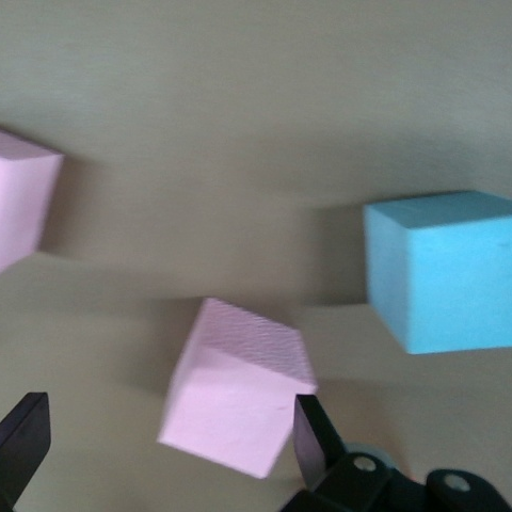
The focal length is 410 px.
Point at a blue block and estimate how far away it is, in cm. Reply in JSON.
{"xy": [450, 271], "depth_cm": 17.7}
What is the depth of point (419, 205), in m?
0.208
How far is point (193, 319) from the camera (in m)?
0.260
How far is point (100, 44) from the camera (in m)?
0.215
